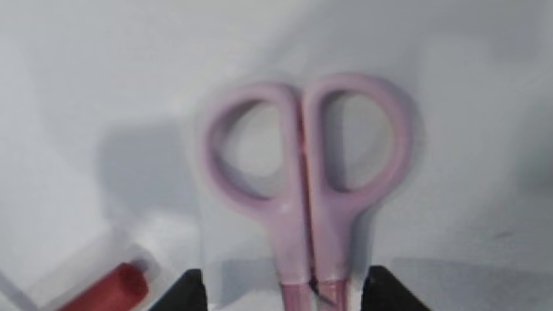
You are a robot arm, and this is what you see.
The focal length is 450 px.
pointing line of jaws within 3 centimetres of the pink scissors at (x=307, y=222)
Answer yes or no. yes
